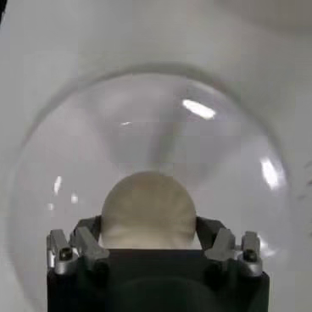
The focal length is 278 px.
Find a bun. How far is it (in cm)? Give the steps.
Pixel: (148, 211)
Edge pixels: (102, 210), (195, 210)
Apparent size = 195 − 102 = 93 px
Real size ≈ 7.6 cm
Distance = focal length × real size ÷ apparent size = 278 × 7.6 ÷ 93 = 22.7 cm
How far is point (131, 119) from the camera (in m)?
0.31
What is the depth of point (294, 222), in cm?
34.5
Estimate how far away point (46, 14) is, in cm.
31.1
